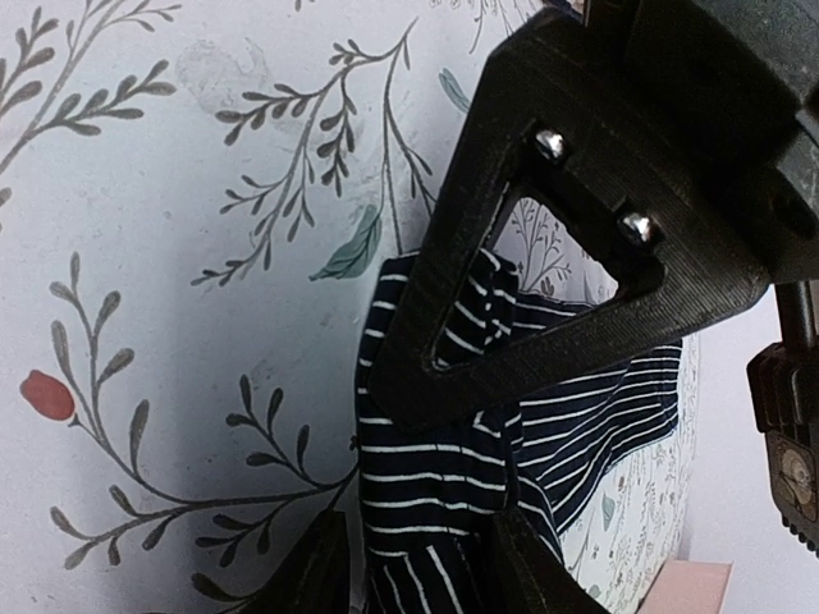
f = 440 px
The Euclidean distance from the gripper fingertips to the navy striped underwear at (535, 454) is 7.0 cm.
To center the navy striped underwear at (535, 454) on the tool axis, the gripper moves 4.4 cm to the right and 2.6 cm down.
